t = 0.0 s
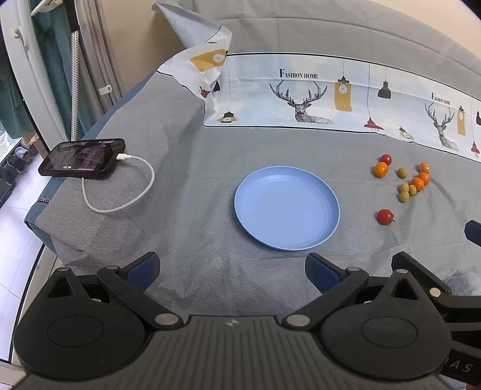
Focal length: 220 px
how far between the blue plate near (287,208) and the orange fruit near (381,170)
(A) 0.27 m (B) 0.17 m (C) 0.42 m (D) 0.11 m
A
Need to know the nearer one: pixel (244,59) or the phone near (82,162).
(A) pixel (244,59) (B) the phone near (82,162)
B
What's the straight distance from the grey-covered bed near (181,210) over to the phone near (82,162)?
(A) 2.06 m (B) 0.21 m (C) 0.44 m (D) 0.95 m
B
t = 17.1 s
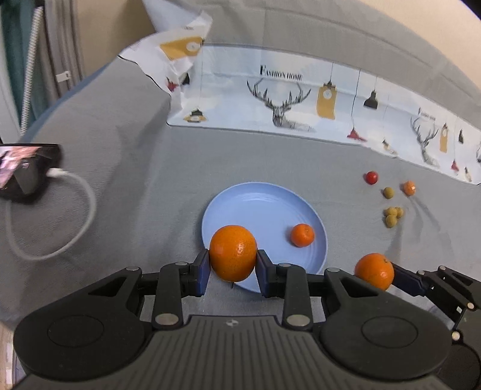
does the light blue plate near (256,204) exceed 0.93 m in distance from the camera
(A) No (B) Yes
A
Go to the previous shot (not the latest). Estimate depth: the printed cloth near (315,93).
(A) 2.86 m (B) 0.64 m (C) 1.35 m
B
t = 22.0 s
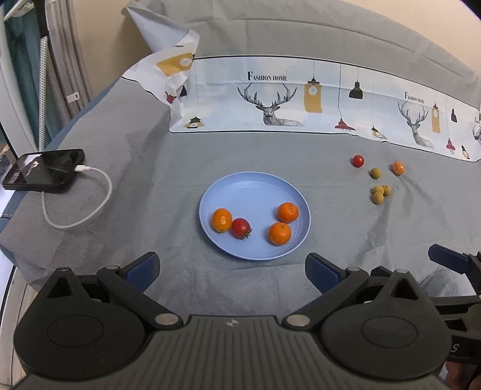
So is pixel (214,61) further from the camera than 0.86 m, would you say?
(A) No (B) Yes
A
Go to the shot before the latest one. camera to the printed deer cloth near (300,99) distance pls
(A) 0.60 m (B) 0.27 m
A
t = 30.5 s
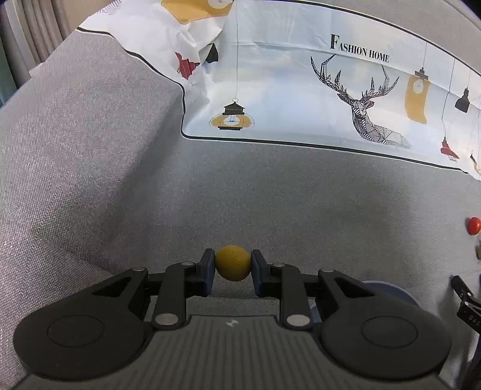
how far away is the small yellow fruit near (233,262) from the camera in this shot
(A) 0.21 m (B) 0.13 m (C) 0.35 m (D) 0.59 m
B
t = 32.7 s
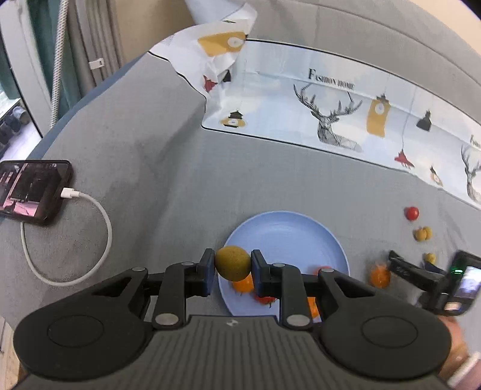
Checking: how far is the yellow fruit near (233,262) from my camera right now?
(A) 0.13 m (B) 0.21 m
A
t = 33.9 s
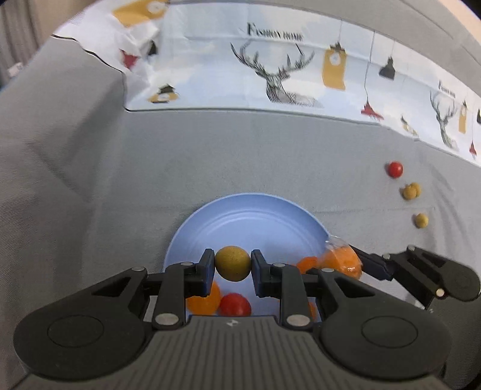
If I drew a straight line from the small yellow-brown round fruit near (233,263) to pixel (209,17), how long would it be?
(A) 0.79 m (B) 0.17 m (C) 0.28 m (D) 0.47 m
D
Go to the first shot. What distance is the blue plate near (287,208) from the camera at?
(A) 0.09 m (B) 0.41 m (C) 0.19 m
B
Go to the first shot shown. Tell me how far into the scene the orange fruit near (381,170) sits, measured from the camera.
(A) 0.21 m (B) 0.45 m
B
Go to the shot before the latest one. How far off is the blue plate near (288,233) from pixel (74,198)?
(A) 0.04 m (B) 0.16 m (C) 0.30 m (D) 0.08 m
C
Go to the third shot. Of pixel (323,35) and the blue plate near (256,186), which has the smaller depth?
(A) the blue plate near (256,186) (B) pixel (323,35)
A
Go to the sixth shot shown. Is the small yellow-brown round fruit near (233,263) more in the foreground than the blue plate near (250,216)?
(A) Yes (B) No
A
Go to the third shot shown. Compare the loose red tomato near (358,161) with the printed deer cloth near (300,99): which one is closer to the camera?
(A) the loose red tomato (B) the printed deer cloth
A
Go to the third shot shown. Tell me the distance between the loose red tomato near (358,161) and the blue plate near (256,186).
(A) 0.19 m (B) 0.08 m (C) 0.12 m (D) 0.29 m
D
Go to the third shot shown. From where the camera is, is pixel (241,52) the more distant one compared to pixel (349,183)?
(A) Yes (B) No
A
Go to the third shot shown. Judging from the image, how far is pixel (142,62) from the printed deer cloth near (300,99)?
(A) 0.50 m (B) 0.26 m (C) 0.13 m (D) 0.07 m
A
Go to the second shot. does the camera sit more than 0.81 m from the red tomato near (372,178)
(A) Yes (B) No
B
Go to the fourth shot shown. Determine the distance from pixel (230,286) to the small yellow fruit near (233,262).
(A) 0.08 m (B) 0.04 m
A
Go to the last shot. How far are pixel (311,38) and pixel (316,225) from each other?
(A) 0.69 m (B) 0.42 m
B
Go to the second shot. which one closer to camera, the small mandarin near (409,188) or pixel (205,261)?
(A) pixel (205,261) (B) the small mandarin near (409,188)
A
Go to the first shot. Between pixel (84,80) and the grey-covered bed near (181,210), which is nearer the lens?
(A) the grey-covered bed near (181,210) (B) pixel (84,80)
A
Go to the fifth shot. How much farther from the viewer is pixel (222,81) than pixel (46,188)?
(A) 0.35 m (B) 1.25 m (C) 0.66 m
A
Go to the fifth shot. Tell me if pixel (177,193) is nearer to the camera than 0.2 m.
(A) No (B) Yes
A
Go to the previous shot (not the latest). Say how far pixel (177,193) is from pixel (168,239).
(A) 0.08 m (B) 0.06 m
A
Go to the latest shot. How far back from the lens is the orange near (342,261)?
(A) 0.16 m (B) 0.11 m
A
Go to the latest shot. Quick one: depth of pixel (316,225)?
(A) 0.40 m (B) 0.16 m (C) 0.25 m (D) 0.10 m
C
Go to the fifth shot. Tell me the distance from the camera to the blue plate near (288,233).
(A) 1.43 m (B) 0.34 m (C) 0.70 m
B
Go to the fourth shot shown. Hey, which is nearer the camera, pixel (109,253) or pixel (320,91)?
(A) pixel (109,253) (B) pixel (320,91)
A
